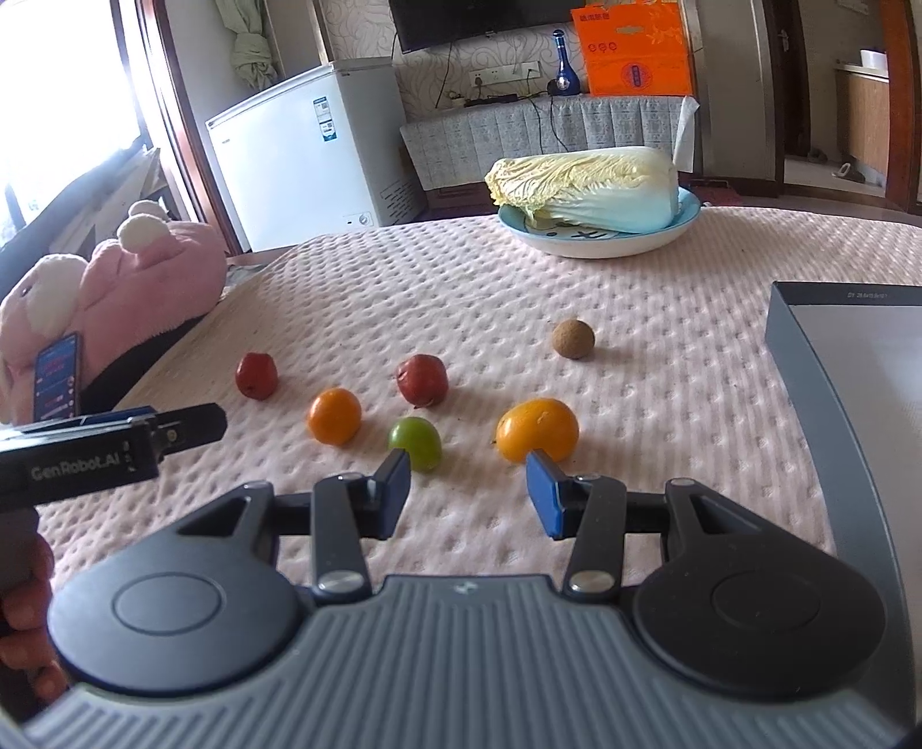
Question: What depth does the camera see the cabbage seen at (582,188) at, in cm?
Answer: 35.9 cm.

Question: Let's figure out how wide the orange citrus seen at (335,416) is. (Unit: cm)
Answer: 3.2 cm.

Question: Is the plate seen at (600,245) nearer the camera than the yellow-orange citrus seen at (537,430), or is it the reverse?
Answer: The yellow-orange citrus.

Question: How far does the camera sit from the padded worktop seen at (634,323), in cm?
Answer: 27.5 cm.

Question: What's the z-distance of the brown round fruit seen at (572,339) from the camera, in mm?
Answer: 250 mm.

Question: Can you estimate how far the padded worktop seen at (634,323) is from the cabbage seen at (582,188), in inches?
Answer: 6.1 in.

